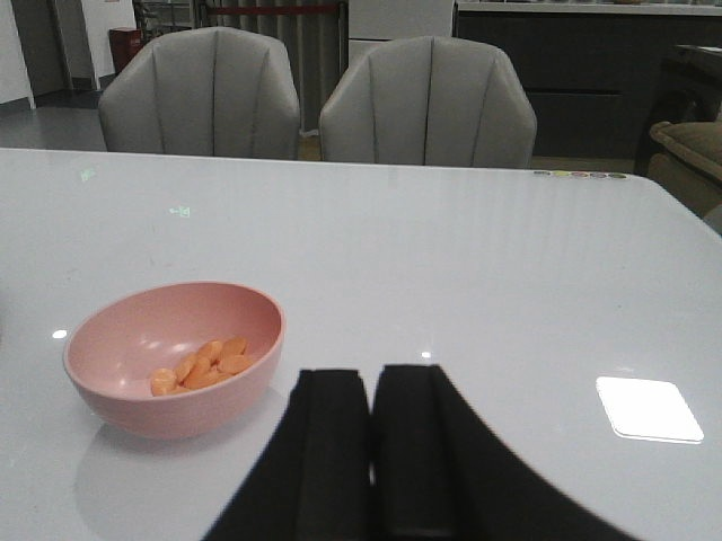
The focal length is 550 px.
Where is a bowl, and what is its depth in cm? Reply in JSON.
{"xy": [147, 331], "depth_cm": 39.6}
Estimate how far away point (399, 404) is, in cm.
10.3
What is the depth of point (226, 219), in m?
0.685
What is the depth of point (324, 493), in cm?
8.0
